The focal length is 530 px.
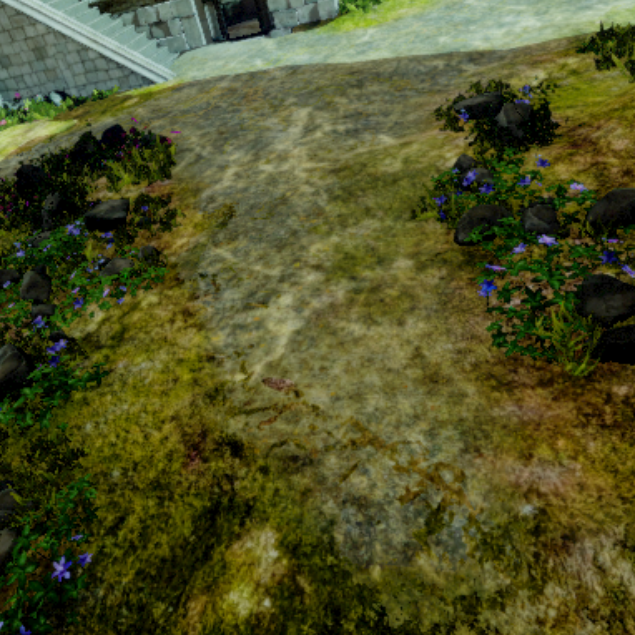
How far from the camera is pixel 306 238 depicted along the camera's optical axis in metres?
5.50

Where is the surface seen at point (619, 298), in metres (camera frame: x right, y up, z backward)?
(1.99, 0.16, -3.76)

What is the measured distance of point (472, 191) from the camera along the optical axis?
557cm

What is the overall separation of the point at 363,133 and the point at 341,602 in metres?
6.32

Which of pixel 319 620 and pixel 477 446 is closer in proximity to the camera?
pixel 319 620

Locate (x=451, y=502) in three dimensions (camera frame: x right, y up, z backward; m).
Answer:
(0.71, -0.98, -3.13)

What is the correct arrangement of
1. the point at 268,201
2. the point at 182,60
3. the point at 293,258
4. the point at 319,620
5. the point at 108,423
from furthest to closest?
the point at 182,60, the point at 268,201, the point at 293,258, the point at 108,423, the point at 319,620

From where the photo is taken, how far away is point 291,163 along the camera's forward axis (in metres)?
7.04

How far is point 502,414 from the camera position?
3504 millimetres

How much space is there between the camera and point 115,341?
4754 millimetres

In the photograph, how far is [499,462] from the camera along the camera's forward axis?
327cm

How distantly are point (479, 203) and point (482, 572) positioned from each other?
11.3 ft

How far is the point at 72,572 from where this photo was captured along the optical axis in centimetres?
317

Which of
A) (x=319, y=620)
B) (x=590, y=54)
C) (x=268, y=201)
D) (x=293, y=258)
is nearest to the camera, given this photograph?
(x=319, y=620)

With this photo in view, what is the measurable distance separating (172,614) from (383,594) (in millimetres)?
1098

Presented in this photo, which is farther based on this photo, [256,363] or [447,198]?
[447,198]

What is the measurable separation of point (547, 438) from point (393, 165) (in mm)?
4020

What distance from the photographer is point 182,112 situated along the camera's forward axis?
32.9 ft

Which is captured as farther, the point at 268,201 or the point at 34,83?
the point at 34,83

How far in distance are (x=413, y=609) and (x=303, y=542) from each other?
2.10ft

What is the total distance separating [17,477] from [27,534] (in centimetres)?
61

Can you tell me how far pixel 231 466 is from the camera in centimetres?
354

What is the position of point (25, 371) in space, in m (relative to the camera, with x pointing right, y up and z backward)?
(-2.48, -0.44, -4.38)
